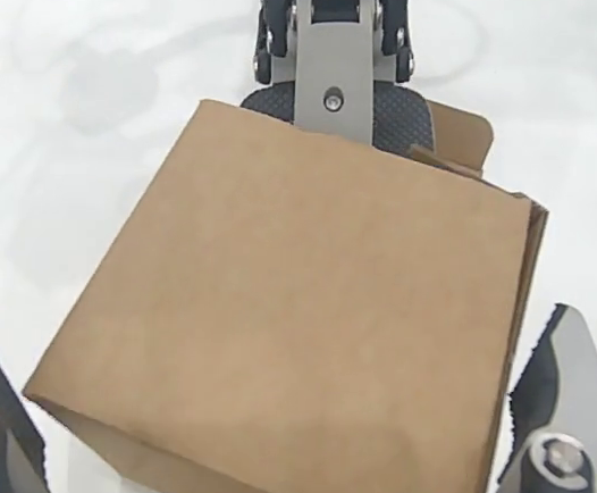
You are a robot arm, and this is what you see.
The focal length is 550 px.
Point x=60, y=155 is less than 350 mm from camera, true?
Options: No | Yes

Yes

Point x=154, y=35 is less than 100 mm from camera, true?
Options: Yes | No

No

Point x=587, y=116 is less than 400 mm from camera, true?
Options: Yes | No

Yes

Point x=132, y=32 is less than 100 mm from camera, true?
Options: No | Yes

No

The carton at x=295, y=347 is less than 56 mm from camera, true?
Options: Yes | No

No

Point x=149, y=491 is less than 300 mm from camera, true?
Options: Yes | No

Yes

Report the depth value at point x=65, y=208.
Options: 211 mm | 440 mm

211 mm

